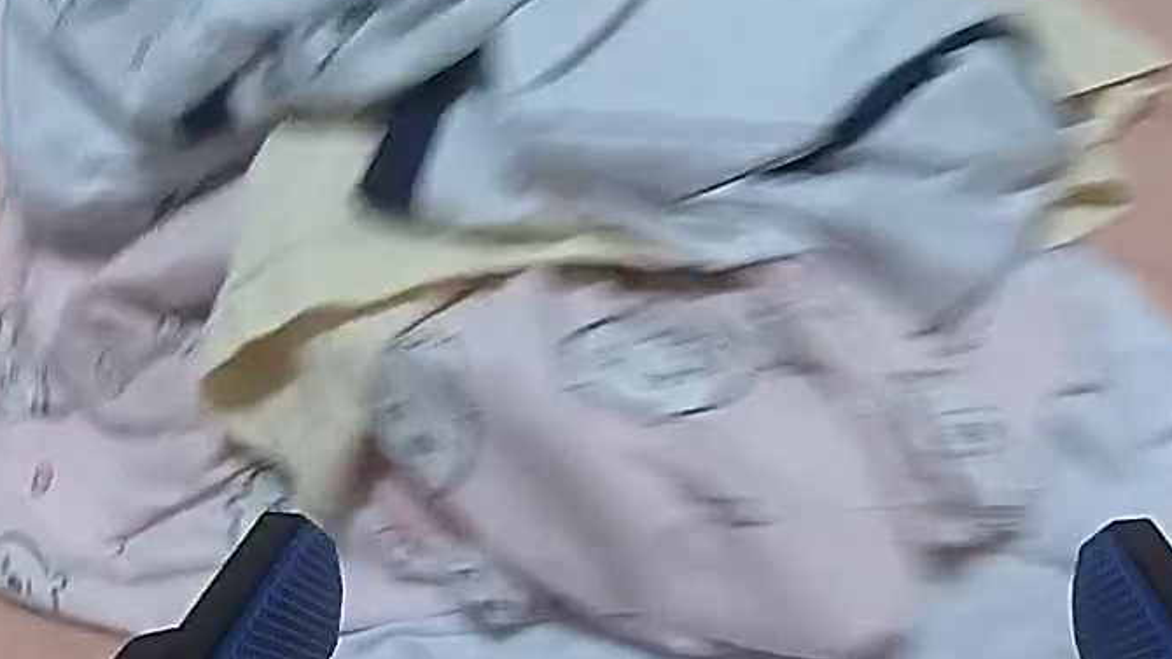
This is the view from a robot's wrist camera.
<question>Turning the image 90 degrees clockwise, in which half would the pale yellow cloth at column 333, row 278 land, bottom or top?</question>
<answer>Top.</answer>
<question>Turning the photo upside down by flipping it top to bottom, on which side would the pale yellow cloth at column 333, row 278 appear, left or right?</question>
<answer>Left.</answer>
